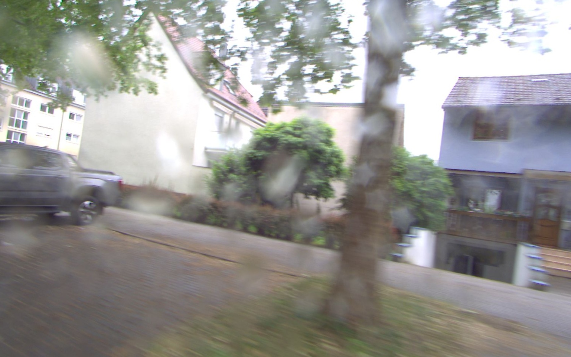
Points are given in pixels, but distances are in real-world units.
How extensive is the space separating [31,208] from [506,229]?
15.3 metres

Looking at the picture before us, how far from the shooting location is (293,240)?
11.7 meters

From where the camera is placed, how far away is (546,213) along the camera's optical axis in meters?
14.2

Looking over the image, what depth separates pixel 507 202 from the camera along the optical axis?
1598 centimetres

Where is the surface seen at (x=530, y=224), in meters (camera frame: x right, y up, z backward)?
(8.77, -1.59, -13.56)

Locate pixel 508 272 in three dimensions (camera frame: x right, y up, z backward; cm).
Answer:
(985, -402, -1662)

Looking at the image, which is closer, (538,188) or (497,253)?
(538,188)

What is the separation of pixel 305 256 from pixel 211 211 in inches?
207

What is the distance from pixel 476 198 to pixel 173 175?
53.8 ft

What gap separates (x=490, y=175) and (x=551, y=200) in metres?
2.17

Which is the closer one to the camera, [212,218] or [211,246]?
[211,246]

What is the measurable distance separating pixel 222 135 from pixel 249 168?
8330mm

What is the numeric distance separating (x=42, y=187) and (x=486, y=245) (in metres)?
17.5

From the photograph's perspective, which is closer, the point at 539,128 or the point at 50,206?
the point at 50,206

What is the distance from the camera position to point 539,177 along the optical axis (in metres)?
12.9

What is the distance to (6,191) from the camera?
7.46 meters

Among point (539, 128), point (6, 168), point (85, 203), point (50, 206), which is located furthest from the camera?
point (539, 128)

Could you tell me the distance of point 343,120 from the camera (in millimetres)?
18606

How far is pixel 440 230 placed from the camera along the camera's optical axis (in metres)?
15.6

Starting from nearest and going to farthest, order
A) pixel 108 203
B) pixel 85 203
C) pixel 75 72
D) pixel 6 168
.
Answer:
pixel 6 168 → pixel 85 203 → pixel 108 203 → pixel 75 72

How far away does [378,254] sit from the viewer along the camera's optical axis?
390cm

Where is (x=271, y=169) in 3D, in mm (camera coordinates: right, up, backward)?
(-567, 348, -14548)

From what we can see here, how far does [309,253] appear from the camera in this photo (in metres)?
9.50
